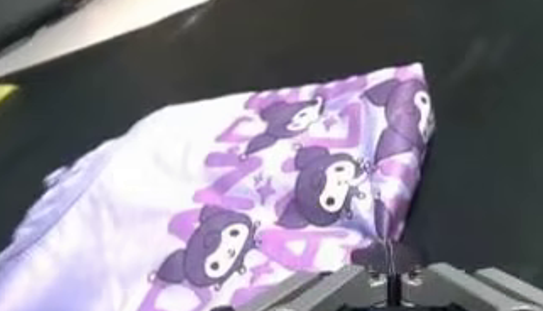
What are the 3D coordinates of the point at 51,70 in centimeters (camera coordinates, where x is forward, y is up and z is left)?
(103.0, 15.1, 37.7)

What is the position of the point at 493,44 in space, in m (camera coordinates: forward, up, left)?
(0.309, 0.065, -0.130)

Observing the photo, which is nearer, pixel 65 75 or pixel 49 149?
pixel 49 149

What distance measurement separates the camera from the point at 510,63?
0.288 metres

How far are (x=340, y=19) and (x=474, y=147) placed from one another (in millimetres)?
242

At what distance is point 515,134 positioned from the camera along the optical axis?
246mm

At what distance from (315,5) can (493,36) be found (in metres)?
0.240

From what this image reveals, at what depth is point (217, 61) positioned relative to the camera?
563 millimetres

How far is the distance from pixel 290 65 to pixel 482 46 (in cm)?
17.7

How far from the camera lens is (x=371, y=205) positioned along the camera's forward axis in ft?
0.781

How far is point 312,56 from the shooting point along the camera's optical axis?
17.44 inches

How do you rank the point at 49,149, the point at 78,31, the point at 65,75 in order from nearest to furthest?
the point at 49,149 → the point at 65,75 → the point at 78,31

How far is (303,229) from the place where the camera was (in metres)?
0.251

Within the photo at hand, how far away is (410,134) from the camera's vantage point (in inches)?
10.31

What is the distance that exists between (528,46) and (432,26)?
0.296ft

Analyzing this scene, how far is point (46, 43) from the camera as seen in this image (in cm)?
136.0

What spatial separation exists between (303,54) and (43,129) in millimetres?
413

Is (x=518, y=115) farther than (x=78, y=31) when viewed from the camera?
No

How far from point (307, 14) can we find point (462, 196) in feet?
1.075

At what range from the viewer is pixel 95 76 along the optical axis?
2.615 feet

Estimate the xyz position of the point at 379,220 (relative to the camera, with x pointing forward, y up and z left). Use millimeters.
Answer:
(231, -27, -46)

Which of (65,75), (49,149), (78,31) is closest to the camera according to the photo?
(49,149)
